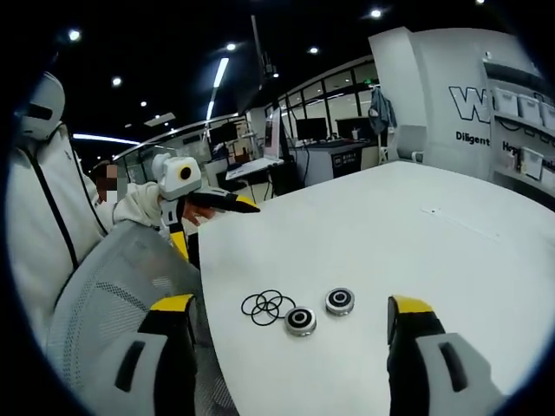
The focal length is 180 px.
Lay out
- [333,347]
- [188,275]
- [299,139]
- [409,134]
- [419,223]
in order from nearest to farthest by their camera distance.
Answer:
1. [333,347]
2. [188,275]
3. [419,223]
4. [409,134]
5. [299,139]

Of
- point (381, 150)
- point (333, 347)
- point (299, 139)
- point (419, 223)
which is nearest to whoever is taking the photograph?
point (333, 347)

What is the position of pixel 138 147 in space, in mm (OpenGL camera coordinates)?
(-4512, 1971, -3924)

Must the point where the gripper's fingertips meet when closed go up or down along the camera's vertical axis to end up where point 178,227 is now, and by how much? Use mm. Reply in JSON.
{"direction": "up", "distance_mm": 39}

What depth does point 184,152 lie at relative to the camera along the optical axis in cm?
454.1

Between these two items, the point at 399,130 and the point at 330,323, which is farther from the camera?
the point at 399,130

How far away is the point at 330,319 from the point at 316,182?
2.38 metres

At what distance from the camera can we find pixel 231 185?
3.92 meters

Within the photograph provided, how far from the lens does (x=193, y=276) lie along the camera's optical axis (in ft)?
1.09

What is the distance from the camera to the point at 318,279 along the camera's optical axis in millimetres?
290

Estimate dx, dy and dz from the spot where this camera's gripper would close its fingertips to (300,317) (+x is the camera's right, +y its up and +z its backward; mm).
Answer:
(13, -73, -82)

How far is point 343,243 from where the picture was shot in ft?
1.21

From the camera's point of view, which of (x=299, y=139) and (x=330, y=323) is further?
(x=299, y=139)

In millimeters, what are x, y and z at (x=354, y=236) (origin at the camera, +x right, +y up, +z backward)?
(148, -52, -384)

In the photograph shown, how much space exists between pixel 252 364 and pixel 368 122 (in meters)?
3.05

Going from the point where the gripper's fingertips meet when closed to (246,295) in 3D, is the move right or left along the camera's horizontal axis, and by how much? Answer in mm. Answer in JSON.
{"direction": "left", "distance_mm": 72}

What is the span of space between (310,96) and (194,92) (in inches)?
115.85

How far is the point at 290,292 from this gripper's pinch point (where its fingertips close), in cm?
16.3

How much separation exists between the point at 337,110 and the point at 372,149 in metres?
2.06

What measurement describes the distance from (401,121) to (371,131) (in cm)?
48.6

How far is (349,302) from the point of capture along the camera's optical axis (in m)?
0.22

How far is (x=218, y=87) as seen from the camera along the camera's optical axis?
3.04 meters

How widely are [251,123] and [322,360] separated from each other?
5473mm

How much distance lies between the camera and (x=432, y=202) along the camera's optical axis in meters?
0.44

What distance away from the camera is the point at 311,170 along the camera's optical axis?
8.095 ft

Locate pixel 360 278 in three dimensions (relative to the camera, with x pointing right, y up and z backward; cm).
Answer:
(12.0, -10.8, -27.0)

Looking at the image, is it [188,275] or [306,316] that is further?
[188,275]
